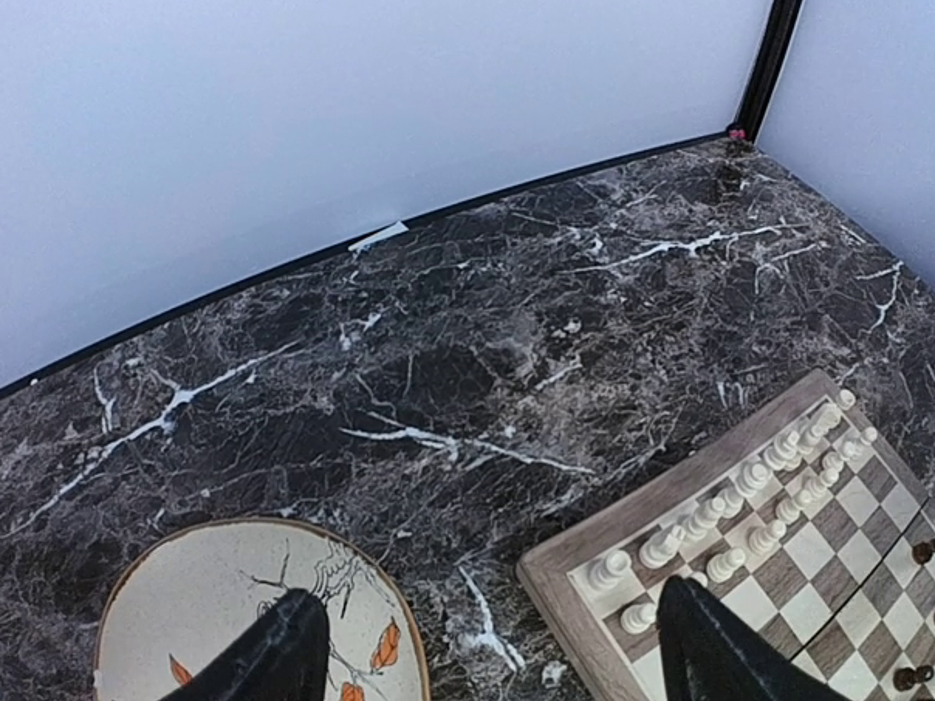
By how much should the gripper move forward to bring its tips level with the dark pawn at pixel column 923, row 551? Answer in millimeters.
112
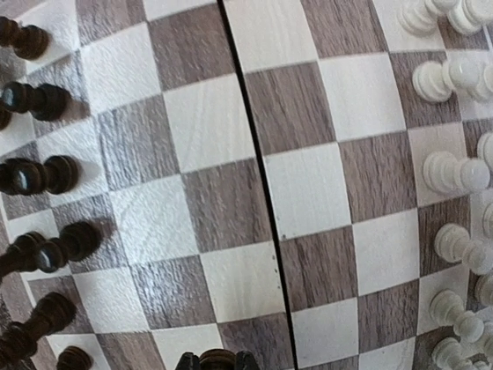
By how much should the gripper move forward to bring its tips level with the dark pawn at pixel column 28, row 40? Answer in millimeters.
52
